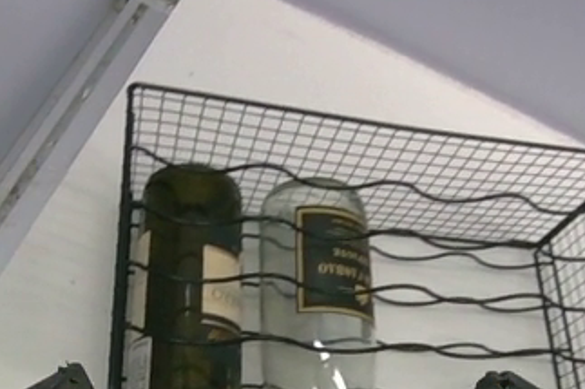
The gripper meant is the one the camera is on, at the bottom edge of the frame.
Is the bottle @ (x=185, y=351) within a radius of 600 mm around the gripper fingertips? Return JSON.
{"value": true}
